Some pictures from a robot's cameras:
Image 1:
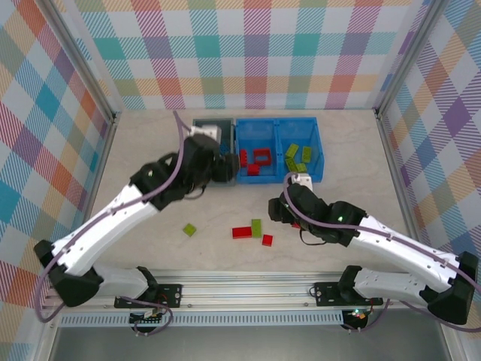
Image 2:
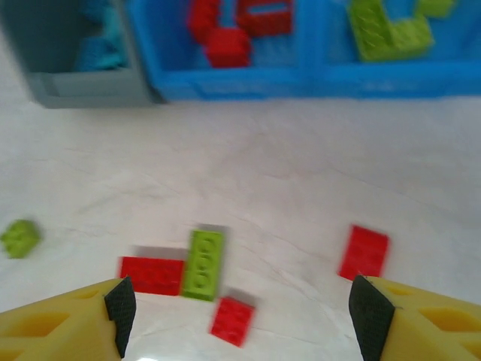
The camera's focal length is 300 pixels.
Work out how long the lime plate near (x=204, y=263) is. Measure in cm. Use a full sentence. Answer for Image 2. Along its longest axis, the lime plate near (x=204, y=263) measures 6.5 centimetres.
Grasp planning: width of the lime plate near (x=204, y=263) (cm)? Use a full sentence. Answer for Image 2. Side to side, the width of the lime plate near (x=204, y=263) is about 3.5 centimetres.
